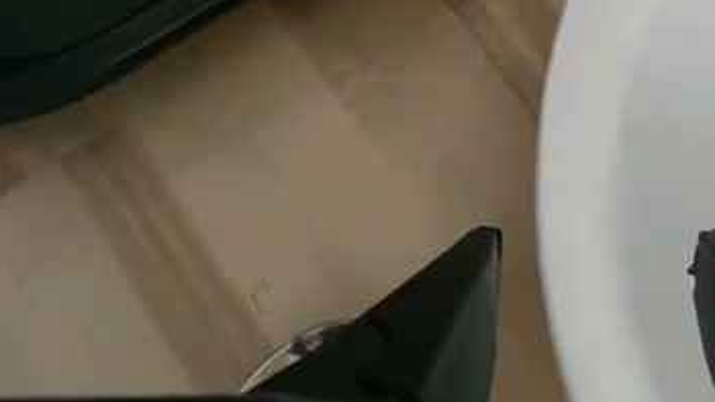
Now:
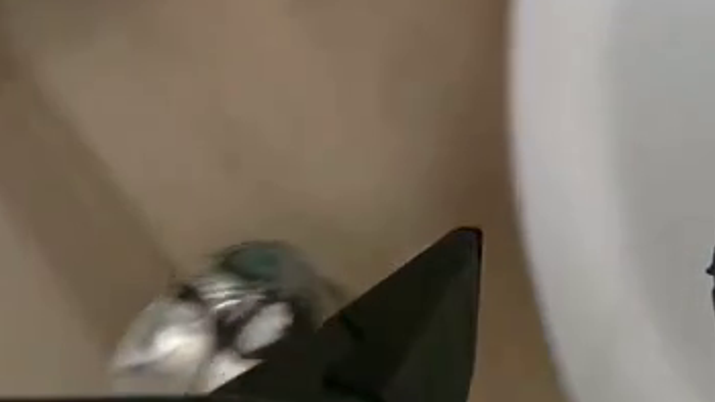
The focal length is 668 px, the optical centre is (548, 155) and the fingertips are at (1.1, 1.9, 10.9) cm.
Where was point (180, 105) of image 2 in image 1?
[275, 209]
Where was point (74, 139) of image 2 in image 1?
[191, 237]
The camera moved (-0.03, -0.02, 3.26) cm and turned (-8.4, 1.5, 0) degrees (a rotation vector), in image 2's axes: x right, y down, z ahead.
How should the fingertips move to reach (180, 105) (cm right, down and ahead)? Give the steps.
In image 1: (275, 209)
Lens distortion: small
Corrected for the turn = (275, 209) rotated by (8.4, -1.5, 0) degrees = (255, 111)
Disparity in x = 255 - 180 = 75 px
Pixels from centre = 255 - 548 = -293 px
Depth = (focal length * move right - pixels from centre * move ahead) / disparity = (668 * (-0.03) - (-293) * 3.26) / 75 = (-20.04 - (-955.18)) / 75 = 935.14 / 75 = 12.5 cm
Right of the camera = (x - centre x) * depth / focal length = (180 - 548) * 12.5 / 668 = -6.9 cm
Down from the camera = (y - centre y) * depth / focal length = (105 - 155) * 12.5 / 668 = -0.9 cm
Offset = (right, down, depth) - fingertips = (-6.9, -0.9, 12.5) - (1.1, 1.9, 10.9) = (-8.0, -2.8, 1.6) cm
Would the fingertips close on that exact spot? no
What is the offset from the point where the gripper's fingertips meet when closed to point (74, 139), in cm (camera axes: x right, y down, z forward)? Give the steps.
In image 1: (191, 237)
Lens distortion: small
Corrected for the turn = (191, 237) rotated by (8.4, -1.5, 0) degrees = (171, 139)
Disparity in x = 171 - 74 = 97 px
Pixels from centre = 171 - 548 = -377 px
Depth = (focal length * move right - pixels from centre * move ahead) / disparity = (668 * (-0.03) - (-377) * 3.26) / 97 = (-20.04 - (-1229.02)) / 97 = 1208.98 / 97 = 12.5 cm
Right of the camera = (x - centre x) * depth / focal length = (74 - 548) * 12.5 / 668 = -8.9 cm
Down from the camera = (y - centre y) * depth / focal length = (139 - 155) * 12.5 / 668 = -0.3 cm
Offset = (right, down, depth) - fingertips = (-8.9, -0.3, 12.5) - (1.1, 1.9, 10.9) = (-10.0, -2.2, 1.6) cm
Would the fingertips close on that exact spot? no
